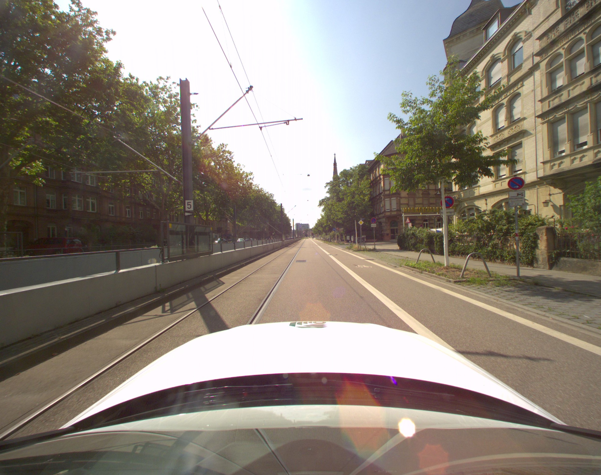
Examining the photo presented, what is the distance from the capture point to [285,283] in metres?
7.40

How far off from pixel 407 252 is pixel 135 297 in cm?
1684

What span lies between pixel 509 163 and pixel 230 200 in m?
44.7

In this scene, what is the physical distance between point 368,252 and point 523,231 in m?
11.4

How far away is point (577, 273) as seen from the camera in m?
7.26

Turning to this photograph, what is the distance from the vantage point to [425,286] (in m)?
6.74

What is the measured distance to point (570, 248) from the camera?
27.6 ft

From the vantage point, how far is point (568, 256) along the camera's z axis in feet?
25.5

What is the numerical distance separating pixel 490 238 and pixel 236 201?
44.2 metres

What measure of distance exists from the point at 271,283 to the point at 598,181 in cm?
1448

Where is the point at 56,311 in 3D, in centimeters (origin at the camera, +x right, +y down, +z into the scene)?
(-399, 119, 361)

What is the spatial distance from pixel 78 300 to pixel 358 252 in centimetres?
1885

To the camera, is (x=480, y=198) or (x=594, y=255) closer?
(x=594, y=255)

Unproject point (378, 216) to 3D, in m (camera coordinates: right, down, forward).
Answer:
(14.92, -3.96, 45.39)

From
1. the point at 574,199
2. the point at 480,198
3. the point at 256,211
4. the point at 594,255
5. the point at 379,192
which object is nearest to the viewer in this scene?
the point at 594,255

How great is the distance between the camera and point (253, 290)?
6.50 m

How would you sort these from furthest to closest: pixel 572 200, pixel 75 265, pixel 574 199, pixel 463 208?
pixel 463 208 → pixel 574 199 → pixel 75 265 → pixel 572 200

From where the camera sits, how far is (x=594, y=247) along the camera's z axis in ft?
24.9

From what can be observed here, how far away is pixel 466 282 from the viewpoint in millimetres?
6733

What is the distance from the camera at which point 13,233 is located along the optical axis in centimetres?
941

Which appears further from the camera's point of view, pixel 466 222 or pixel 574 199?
pixel 574 199

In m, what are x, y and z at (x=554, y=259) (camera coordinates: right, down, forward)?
(8.87, 0.83, 7.97)
